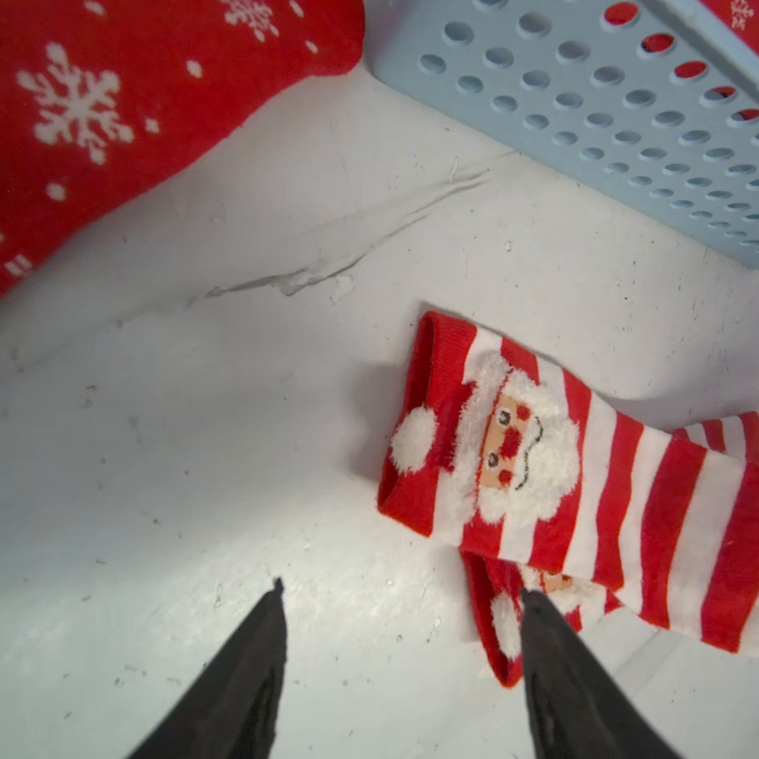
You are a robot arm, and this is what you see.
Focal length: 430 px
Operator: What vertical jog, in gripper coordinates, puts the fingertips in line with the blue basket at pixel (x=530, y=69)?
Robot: 10.7 centimetres up
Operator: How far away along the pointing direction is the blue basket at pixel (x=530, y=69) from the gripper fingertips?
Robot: about 9.5 centimetres
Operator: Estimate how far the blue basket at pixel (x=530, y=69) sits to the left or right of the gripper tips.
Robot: 3.8 centimetres right
